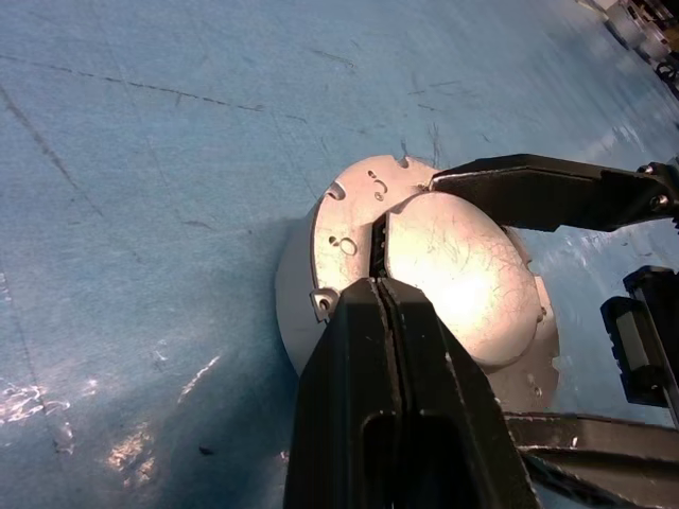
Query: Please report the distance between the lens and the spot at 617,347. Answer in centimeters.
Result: Around 14.2 centimeters.
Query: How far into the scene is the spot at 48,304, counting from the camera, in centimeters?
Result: Around 10.0 centimeters.
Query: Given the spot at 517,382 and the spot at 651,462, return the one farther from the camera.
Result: The spot at 517,382.
